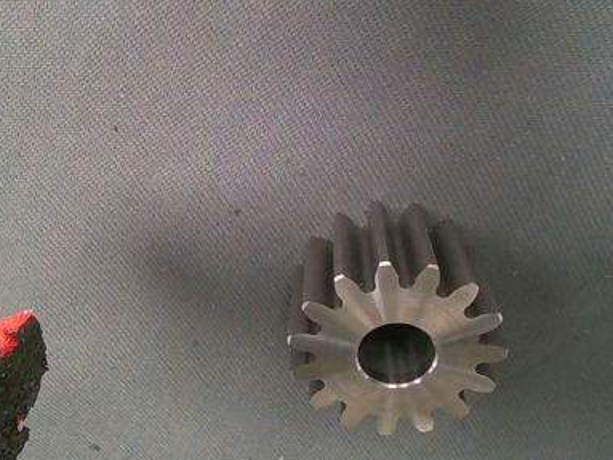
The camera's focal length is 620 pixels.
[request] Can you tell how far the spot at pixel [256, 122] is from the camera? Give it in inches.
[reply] 4.9 in.
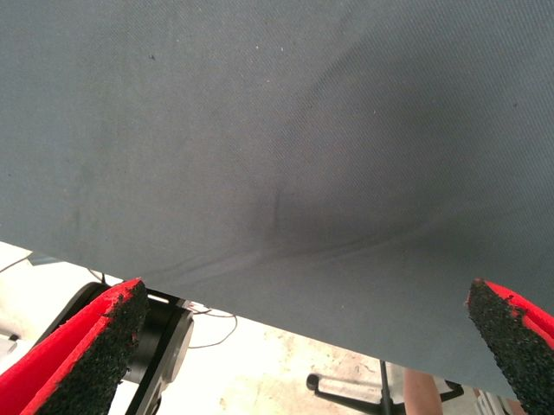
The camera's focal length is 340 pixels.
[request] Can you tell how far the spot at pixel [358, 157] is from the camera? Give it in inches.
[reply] 6.6 in.
